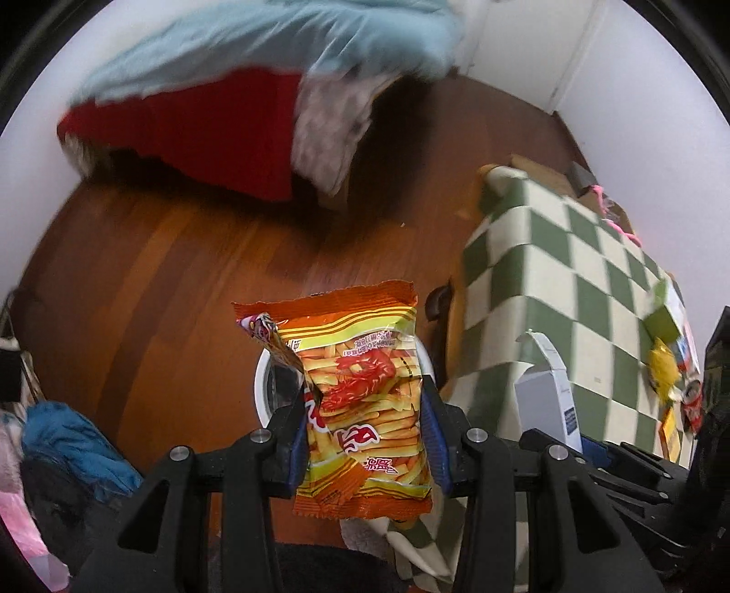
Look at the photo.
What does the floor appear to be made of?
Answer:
The floor appears to be made of wood.
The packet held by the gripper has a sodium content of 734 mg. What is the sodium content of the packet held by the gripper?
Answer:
The packet's sodium content is 734 mg.
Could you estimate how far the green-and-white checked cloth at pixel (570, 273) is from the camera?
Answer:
about 29.3 cm
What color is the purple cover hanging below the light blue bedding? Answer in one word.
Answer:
Red
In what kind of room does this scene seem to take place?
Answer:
A bedroom
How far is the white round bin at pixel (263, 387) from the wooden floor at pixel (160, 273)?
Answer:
about 65.1 cm
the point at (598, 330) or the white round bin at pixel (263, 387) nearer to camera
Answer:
the point at (598, 330)
